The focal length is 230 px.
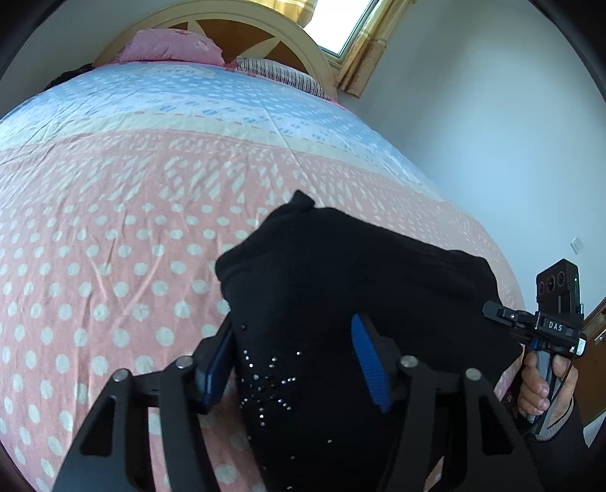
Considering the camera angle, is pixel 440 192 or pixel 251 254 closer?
pixel 251 254

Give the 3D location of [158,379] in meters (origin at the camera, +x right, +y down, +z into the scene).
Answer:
(-0.050, 0.044, 0.065)

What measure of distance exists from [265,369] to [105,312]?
0.091 m

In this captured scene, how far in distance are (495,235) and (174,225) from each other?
5.572 feet

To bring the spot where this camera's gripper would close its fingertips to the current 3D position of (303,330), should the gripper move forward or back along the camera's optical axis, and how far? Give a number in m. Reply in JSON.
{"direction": "back", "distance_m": 0.022}

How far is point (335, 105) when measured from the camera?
1162mm

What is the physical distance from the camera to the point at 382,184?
15.36 inches

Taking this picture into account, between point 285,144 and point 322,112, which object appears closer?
point 285,144

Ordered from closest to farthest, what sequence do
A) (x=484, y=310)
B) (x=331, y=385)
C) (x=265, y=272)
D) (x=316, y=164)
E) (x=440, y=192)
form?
(x=331, y=385) → (x=265, y=272) → (x=484, y=310) → (x=316, y=164) → (x=440, y=192)

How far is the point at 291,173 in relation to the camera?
0.886 feet

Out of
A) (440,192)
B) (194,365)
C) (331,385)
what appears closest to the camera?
(194,365)

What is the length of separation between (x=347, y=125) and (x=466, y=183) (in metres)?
1.174

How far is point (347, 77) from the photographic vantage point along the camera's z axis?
4.623ft

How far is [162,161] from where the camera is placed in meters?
0.191

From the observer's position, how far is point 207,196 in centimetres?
18.6

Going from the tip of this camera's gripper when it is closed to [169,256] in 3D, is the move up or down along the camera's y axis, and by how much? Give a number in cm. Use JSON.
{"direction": "up", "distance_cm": 3.6}

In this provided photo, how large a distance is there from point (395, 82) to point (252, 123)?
2.149m

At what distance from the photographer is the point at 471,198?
1.251 metres

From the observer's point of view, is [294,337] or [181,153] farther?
[181,153]

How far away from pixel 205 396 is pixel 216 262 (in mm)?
86

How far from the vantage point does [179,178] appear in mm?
186

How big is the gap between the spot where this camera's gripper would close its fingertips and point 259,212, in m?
0.105

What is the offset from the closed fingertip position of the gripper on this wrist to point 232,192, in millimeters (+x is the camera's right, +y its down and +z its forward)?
(-58, -95, 71)

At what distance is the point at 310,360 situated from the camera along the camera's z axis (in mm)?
101

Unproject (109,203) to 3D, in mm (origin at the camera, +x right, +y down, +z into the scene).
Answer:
(-147, -44, 135)

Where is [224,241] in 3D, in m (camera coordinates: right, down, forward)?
(-0.052, -0.012, 0.161)

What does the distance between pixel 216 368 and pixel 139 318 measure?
0.060 m
